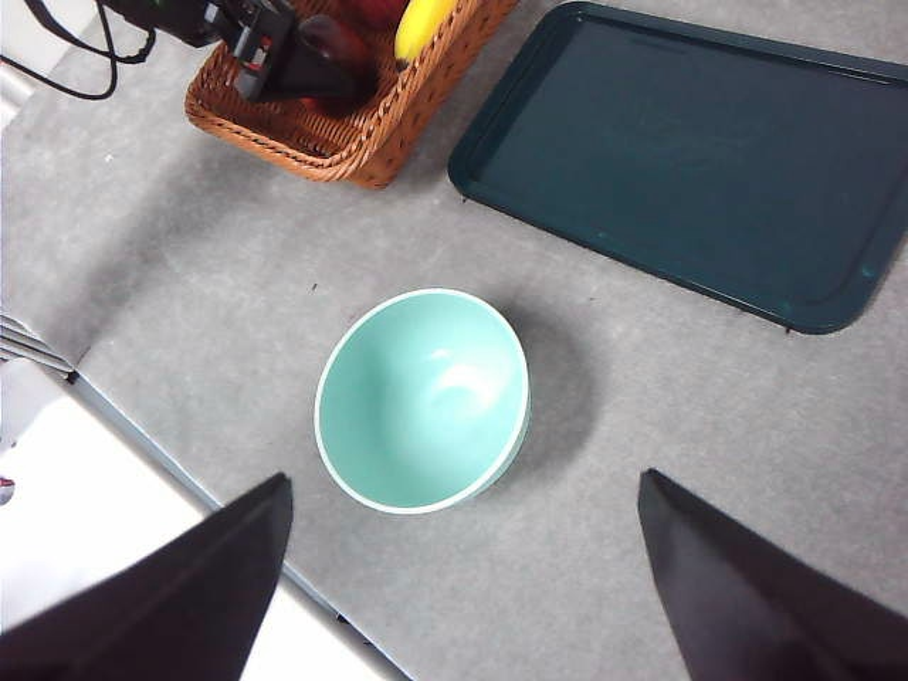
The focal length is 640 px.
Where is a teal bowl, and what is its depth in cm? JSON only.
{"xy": [423, 386], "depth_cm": 38.7}
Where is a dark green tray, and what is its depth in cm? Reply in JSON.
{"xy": [732, 163], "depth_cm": 36.9}
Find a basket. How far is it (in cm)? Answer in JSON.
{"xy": [363, 148], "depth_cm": 40.1}
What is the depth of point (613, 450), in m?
0.339
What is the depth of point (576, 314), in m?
0.375
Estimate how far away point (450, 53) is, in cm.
43.5
